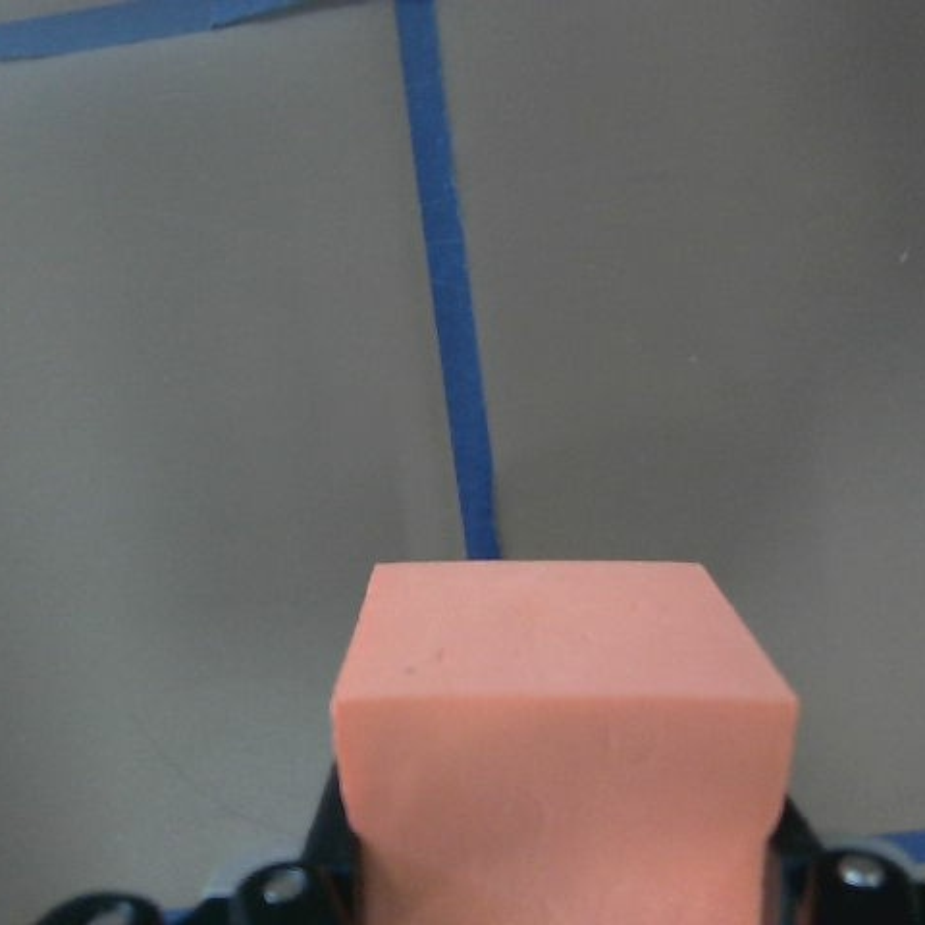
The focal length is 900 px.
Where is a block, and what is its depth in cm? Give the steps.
Position in the image: (563, 733)
Endpoints: (336, 743), (791, 743)
Apparent size = 791 − 336 = 455 px
Actual size ≈ 5.9 cm
Distance from the camera = focal length × actual size ÷ apparent size = 900 × 5.9 ÷ 455 = 11.7 cm
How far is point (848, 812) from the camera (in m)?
0.238
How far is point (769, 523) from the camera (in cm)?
23.0
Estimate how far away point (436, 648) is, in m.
0.128
